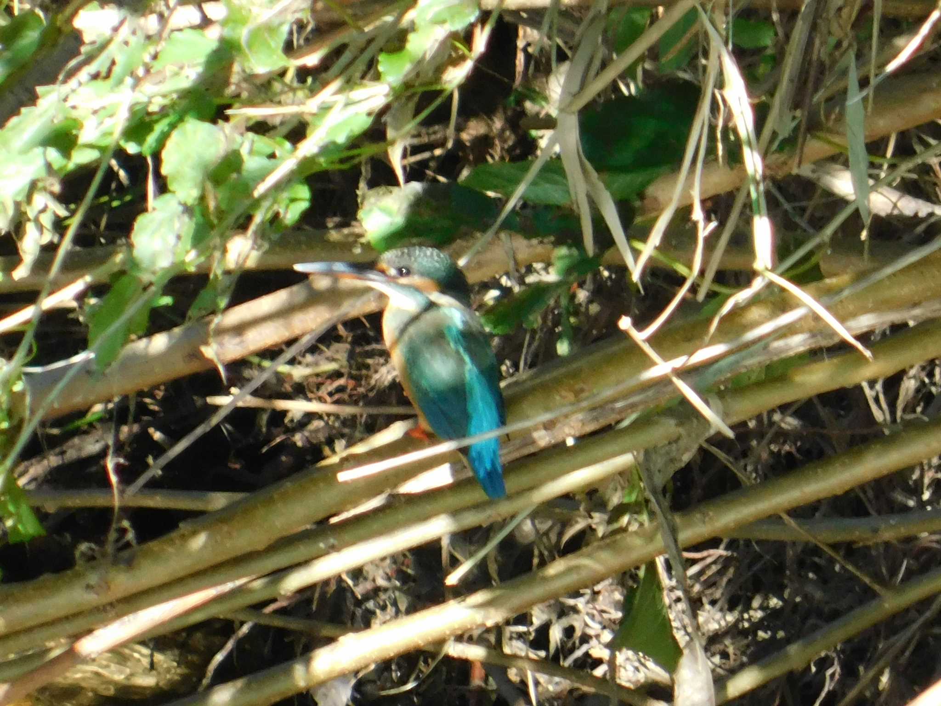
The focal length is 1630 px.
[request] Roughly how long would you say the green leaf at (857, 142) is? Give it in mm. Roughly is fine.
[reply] 72
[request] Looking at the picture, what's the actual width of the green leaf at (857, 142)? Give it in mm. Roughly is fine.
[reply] 8
